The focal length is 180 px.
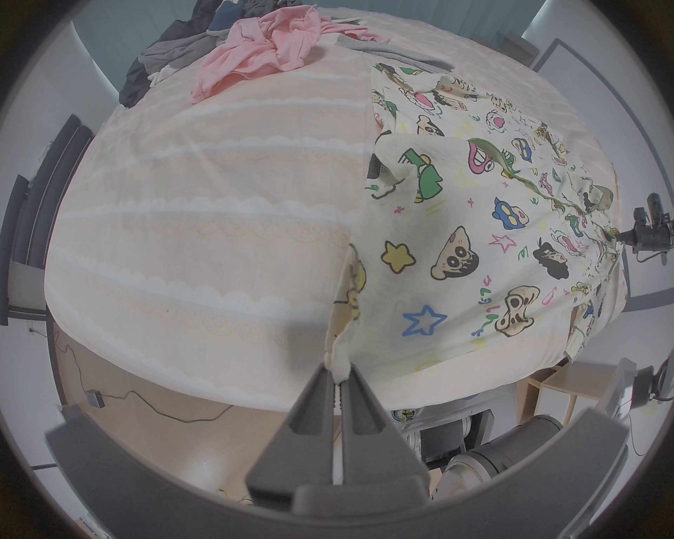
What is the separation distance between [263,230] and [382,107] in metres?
0.194

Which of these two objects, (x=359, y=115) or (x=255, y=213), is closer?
(x=255, y=213)

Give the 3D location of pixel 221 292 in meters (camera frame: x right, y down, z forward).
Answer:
(-0.089, 0.018, 0.125)

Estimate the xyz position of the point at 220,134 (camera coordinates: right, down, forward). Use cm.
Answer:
(-12.9, -15.0, 15.2)

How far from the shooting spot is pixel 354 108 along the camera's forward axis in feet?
0.537

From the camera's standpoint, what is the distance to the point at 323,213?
139mm

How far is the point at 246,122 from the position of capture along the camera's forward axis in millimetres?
156

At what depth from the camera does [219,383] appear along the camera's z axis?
4.52 inches

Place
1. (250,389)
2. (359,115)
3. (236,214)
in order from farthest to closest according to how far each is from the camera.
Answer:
(359,115)
(236,214)
(250,389)

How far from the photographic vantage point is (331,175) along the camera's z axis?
146 mm

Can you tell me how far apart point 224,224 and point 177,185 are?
0.086 metres

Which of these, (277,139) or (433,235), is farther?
(277,139)

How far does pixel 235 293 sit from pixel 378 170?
0.148m

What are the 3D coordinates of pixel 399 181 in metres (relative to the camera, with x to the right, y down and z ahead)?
(0.050, -0.069, 0.130)

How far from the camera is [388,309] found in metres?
0.115

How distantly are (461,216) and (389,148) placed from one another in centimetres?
8.1

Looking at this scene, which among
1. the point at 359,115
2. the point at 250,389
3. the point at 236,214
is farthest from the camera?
the point at 359,115

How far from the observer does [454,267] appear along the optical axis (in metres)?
0.123

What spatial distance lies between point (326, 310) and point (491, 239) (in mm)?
153

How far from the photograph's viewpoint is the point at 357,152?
15.1 centimetres

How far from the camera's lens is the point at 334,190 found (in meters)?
0.143

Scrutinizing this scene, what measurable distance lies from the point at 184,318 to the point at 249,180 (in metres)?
0.130

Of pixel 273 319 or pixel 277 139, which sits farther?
pixel 277 139
